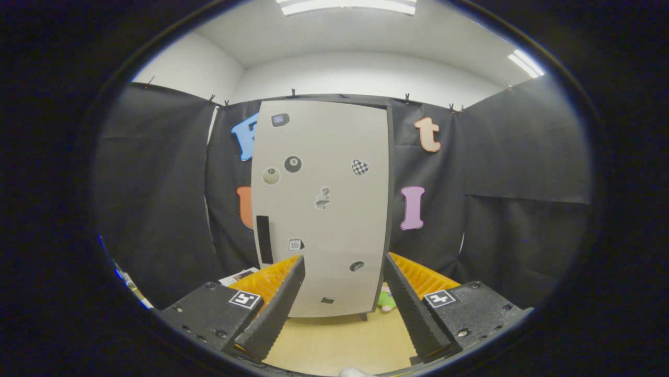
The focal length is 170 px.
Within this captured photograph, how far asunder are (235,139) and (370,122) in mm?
1178

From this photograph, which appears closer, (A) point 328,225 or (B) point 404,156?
(A) point 328,225

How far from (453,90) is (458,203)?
1185mm

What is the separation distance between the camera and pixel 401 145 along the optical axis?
1022mm

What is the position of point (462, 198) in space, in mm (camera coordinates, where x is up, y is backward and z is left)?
(-23, -1013, -889)

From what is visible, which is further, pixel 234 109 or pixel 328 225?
pixel 234 109

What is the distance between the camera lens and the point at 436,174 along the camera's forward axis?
3.338ft

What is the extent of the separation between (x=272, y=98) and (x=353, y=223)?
1.448 meters

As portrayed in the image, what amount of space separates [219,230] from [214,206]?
0.725 ft

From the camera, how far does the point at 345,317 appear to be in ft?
1.952

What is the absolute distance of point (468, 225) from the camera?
976 mm

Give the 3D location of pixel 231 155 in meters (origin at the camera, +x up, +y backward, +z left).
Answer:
(0.360, -1.117, 0.842)

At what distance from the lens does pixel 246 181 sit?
3.710 ft

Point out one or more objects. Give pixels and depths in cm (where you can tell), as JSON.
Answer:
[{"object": "floor", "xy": [335, 340]}, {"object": "dark vertical handle", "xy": [265, 239], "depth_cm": 37.7}]

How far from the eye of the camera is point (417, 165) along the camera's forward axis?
1.033 metres

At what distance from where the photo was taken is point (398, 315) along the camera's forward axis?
586 millimetres

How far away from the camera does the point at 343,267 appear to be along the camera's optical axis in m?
0.458
